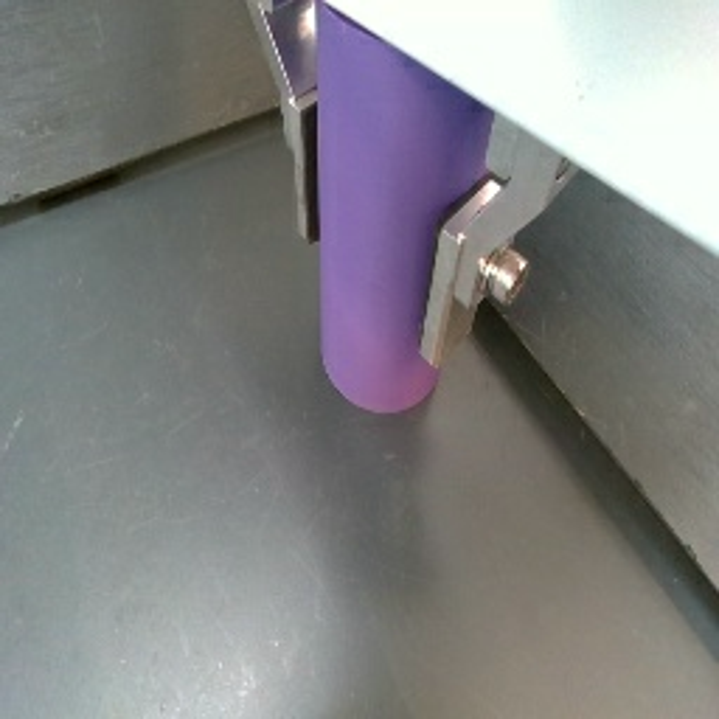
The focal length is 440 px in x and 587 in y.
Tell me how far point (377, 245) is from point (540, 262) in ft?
0.255

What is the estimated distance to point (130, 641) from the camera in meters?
0.127

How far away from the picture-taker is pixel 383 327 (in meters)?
0.145

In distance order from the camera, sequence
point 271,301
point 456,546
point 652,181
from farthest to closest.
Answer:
point 271,301 > point 456,546 > point 652,181

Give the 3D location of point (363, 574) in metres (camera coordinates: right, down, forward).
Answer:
(0.004, 0.050, 0.139)

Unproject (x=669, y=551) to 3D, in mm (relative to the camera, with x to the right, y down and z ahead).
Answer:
(107, 48, 146)

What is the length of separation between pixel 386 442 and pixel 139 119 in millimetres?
172

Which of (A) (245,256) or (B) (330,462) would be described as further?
(A) (245,256)

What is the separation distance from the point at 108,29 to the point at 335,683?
232 mm

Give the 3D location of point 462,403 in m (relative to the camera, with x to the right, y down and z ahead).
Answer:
(0.043, 0.012, 0.170)

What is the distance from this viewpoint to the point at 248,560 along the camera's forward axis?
5.48 inches

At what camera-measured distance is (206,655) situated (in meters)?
0.126

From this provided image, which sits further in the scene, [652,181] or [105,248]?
[105,248]

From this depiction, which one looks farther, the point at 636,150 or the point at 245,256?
the point at 245,256

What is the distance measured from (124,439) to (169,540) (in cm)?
3.5

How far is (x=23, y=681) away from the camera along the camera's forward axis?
0.121 metres

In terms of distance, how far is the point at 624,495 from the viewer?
15.5 cm

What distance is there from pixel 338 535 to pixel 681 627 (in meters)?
0.109

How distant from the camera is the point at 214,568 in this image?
13.7 cm

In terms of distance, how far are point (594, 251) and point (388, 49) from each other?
0.343 feet

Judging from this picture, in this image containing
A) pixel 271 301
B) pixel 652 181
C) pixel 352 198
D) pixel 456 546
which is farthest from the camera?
pixel 271 301

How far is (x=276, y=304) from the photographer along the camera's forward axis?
0.618ft

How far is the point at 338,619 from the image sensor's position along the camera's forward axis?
0.132 m
